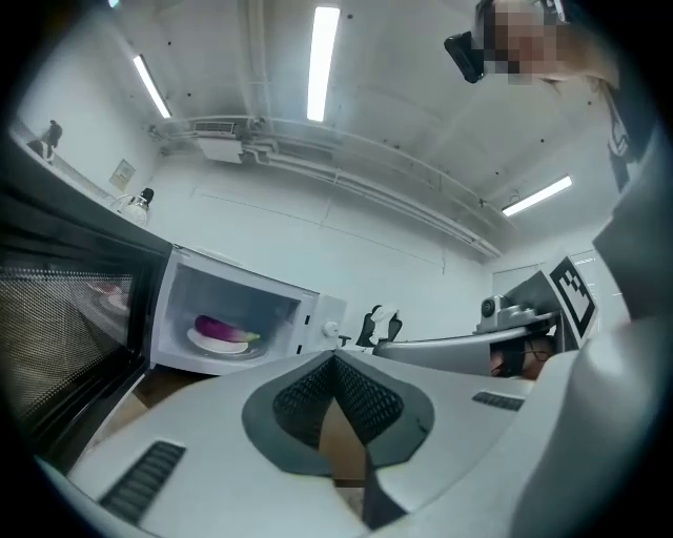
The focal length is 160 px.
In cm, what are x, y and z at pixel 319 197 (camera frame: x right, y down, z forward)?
(-30.4, -124.6, 257.4)

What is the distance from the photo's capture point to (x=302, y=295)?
374 mm

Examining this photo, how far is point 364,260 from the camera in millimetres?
2503

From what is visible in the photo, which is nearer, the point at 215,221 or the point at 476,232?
the point at 215,221

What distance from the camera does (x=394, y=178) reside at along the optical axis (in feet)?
8.337

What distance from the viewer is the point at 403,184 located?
2.563 metres

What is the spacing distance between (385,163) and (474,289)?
3.165m

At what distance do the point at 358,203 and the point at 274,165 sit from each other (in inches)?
59.79

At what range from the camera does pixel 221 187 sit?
2.312m

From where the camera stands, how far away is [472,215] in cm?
279.1

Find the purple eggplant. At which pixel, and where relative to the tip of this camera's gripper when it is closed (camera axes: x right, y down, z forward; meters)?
[223, 328], offset (-0.288, 0.093, 0.221)

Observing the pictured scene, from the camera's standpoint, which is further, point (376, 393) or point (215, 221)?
point (215, 221)

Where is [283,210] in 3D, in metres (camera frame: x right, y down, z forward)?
(-0.872, -0.962, 2.432)

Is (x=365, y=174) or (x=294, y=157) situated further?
(x=365, y=174)

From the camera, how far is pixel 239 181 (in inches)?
94.27

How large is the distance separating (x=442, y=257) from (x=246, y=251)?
3498mm

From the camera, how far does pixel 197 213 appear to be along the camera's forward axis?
2.149 m

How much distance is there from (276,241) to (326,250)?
79.3 centimetres
